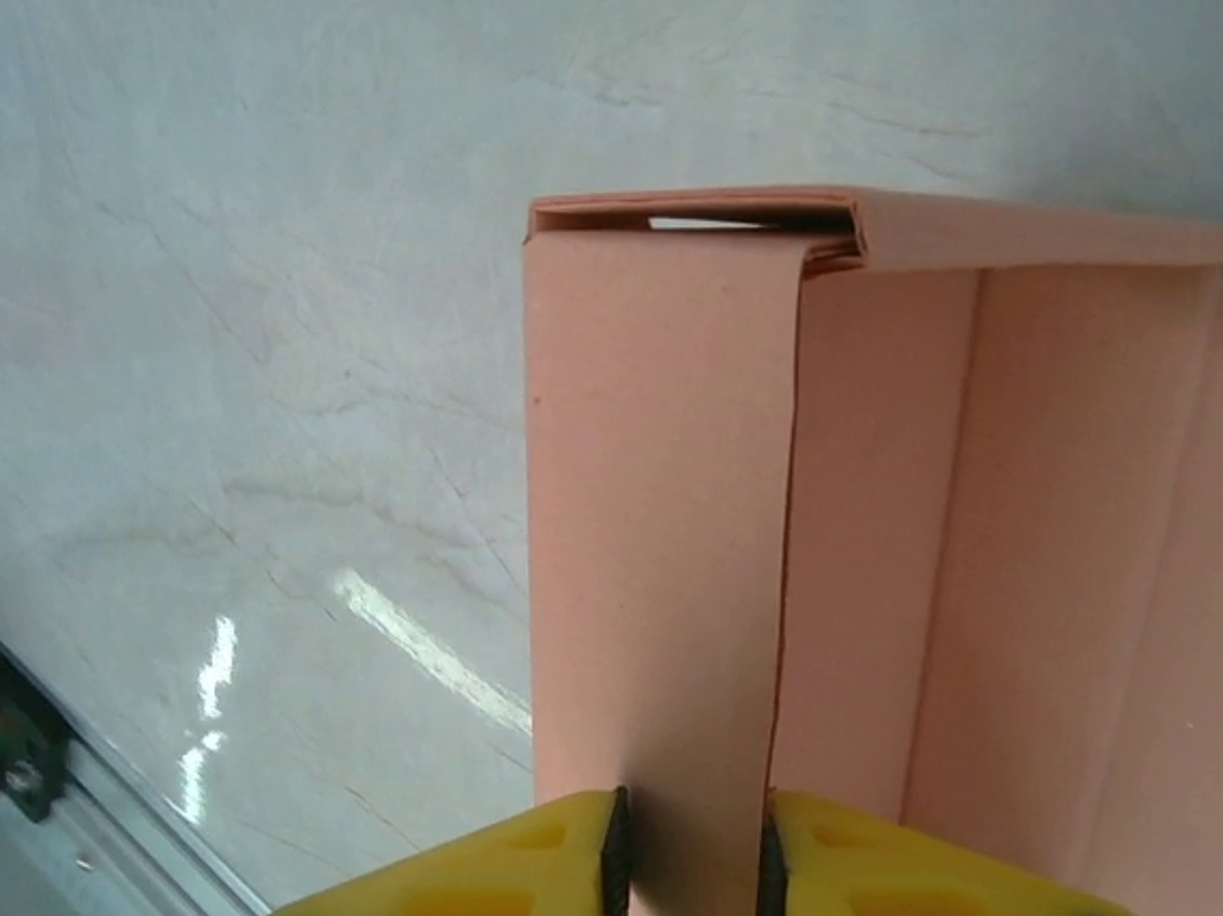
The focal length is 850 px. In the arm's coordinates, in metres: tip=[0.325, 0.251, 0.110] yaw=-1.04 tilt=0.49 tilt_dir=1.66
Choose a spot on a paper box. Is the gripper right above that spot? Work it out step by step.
Paper box: at (951, 515)
Going straight down, the gripper lands at: (690, 835)
Offset right in the picture ≈ 0.012 m
Offset up in the picture ≈ 0.015 m
Picture right, in the arm's axes = (cos(yaw), sin(yaw)) = (cos(-1.04), sin(-1.04)) = (0.506, -0.862)
Picture up, in the arm's axes = (-sin(yaw), cos(yaw)) = (0.862, 0.506)
Move = offset right × picture right + offset up × picture up = 0.012 × (0.506, -0.862) + 0.015 × (0.862, 0.506) = (0.019, -0.003) m
New position = tip + move = (0.325, 0.251) + (0.019, -0.003) = (0.344, 0.248) m
Length of the move = √(0.019² + (-0.003)²) = 0.019 m
Lined up (within 0.02 m)? 0.019 < 0.02, so yes
